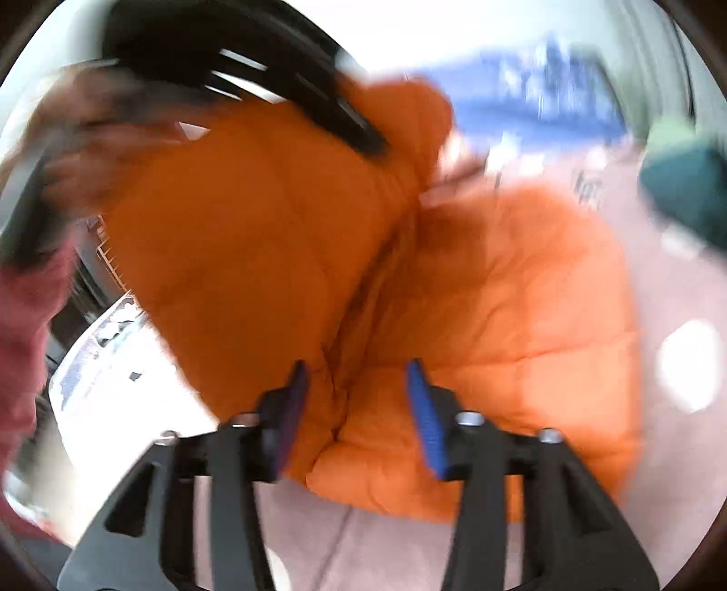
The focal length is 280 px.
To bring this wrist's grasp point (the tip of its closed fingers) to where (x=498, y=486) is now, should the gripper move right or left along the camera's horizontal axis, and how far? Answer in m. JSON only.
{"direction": "right", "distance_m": 0.029}

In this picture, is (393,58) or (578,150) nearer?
(578,150)

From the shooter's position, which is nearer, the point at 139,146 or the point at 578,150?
the point at 139,146

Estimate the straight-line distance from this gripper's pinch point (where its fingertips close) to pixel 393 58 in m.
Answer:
1.360

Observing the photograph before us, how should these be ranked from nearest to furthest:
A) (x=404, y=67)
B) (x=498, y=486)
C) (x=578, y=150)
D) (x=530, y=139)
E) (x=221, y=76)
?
(x=498, y=486) < (x=221, y=76) < (x=578, y=150) < (x=530, y=139) < (x=404, y=67)

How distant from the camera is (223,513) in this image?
0.041 m

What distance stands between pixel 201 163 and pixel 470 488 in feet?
0.406

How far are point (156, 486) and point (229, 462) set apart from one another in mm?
23

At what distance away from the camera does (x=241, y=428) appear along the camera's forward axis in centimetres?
7.2

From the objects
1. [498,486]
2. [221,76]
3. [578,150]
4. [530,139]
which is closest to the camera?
[498,486]

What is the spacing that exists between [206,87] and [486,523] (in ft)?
0.497

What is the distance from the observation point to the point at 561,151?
718mm

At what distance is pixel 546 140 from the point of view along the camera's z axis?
73.6 centimetres

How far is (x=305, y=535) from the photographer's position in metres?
0.131

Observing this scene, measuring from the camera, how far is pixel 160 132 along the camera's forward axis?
0.222 ft

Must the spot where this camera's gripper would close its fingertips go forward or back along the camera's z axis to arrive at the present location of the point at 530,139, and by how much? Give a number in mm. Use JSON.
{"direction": "forward", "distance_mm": 636}

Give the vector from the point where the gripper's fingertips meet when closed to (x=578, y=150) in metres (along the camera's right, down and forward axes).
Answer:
(0.649, -0.475, 0.425)

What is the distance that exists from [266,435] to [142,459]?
4.1 centimetres

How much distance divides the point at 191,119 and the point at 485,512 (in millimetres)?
141

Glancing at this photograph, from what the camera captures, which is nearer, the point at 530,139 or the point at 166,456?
the point at 166,456

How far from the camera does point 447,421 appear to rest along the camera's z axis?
75 mm

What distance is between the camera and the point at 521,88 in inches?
27.88

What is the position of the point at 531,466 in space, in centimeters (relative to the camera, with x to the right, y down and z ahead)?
(4.6, 4.5, 5.4)

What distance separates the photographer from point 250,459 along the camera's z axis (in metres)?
0.065

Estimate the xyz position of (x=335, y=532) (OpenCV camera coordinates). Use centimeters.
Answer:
(-1.5, 14.4, 12.9)

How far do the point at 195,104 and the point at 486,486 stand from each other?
5.70 inches

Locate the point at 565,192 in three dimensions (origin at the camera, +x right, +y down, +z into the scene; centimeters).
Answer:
(42.4, -21.9, 43.2)
